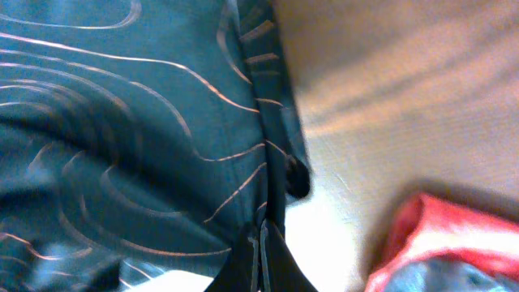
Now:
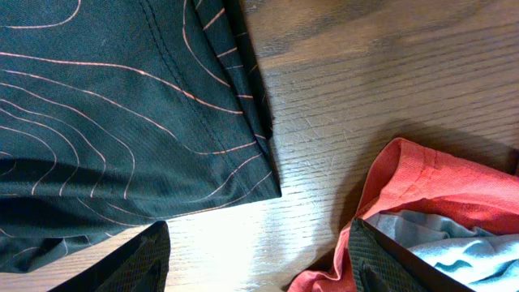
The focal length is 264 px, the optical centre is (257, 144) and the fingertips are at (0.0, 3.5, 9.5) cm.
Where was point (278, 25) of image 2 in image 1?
[319, 104]
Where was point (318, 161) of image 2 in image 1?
[348, 211]
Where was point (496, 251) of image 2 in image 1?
out of view
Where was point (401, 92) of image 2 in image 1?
[419, 153]
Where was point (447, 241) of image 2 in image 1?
[472, 286]
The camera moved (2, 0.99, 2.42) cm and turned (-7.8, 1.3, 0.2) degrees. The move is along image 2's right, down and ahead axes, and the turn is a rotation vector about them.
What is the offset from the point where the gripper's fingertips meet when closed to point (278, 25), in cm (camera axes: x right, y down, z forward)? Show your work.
Match in image 1: (319, 104)
Lens distortion: small
With the camera's turn undone = (319, 104) rotated by (7.8, -1.3, -0.2) degrees = (314, 66)
Parallax in y = 66 - 25 = 41 px
Pixels from centre = 66 - 144 = -78 px
Depth = (focal length * move down - pixels from centre * move ahead) / parallax = (264 * 0.99 - (-78) * 2.42) / 41 = (261.36 - (-188.76)) / 41 = 450.12 / 41 = 11.0 cm
Right of the camera = (x - centre x) * depth / focal length = (278 - 257) * 11.0 / 264 = 0.9 cm
Down from the camera = (y - centre y) * depth / focal length = (25 - 144) * 11.0 / 264 = -5.0 cm
From the fingertips = (right, down, depth) - fingertips = (0.9, -5.0, 11.0) - (0.0, 3.5, 9.5) = (0.9, -8.5, 1.5) cm
Is that point where the fingertips would close? no
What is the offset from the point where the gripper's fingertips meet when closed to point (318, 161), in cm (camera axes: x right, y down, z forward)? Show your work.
Match in image 1: (348, 211)
Lens distortion: small
With the camera's turn undone = (348, 211) rotated by (7.8, -1.3, -0.2) degrees = (339, 173)
Parallax in x = 339 - 318 = 21 px
Pixels from centre = 339 - 257 = 82 px
Depth = (focal length * move right - pixels from centre * move ahead) / parallax = (264 * 2 - 82 * 2.42) / 21 = (528 - 198.44) / 21 = 329.56 / 21 = 15.7 cm
Right of the camera = (x - centre x) * depth / focal length = (318 - 257) * 15.7 / 264 = 3.6 cm
Down from the camera = (y - centre y) * depth / focal length = (161 - 144) * 15.7 / 264 = 1.0 cm
From the fingertips = (right, down, depth) - fingertips = (3.6, 1.0, 15.7) - (0.0, 3.5, 9.5) = (3.6, -2.5, 6.2) cm
Is that point where the fingertips would close? no
